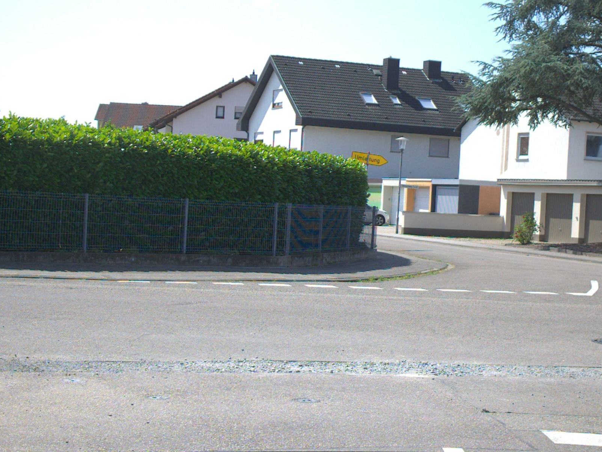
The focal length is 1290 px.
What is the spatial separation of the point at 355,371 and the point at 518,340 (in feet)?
11.8

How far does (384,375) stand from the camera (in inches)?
427

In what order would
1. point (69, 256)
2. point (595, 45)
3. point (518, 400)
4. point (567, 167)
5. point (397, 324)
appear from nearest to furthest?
point (518, 400), point (397, 324), point (69, 256), point (595, 45), point (567, 167)

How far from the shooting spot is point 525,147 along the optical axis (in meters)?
69.4

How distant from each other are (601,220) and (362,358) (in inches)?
1694

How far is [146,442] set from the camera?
7722 millimetres

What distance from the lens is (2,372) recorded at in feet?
32.8

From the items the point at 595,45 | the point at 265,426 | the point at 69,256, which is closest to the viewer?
the point at 265,426

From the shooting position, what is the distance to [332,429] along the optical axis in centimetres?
831

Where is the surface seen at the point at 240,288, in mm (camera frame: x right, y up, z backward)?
(-901, -921, -19256)

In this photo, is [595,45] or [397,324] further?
[595,45]

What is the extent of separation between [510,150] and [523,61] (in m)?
24.7

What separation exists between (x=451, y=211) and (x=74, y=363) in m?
48.0

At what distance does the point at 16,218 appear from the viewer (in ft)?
74.2

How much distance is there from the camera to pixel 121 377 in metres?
9.97

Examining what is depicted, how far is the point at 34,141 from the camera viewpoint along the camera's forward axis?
22671 millimetres

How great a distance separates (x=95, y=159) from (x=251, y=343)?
11.8 m

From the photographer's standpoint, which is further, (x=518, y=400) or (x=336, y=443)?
(x=518, y=400)

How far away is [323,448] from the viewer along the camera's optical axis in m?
7.73

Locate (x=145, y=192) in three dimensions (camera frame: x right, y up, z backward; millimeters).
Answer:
(-2914, 618, -24216)

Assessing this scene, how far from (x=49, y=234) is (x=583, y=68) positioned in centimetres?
2475

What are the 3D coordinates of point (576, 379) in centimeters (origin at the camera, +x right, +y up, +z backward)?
(242, -134, -1131)

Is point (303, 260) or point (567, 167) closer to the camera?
point (303, 260)
